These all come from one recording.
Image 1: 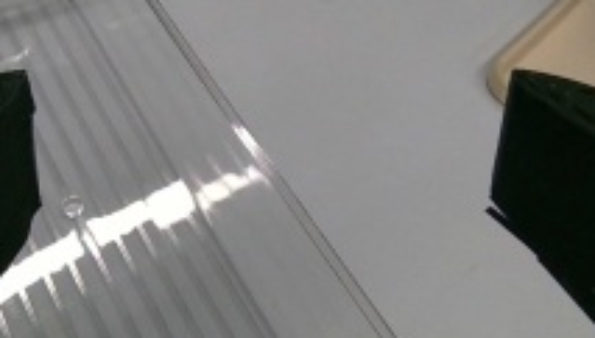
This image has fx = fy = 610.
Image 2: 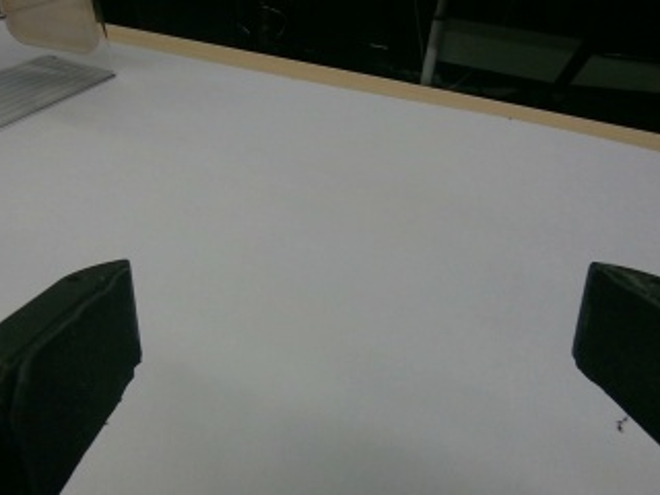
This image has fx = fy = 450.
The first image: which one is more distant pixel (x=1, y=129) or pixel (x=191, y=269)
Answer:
Pixel (x=191, y=269)
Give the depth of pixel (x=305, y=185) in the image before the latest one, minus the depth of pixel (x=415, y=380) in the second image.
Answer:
3.2 inches
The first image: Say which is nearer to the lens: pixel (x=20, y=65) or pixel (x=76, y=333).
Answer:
Pixel (x=76, y=333)
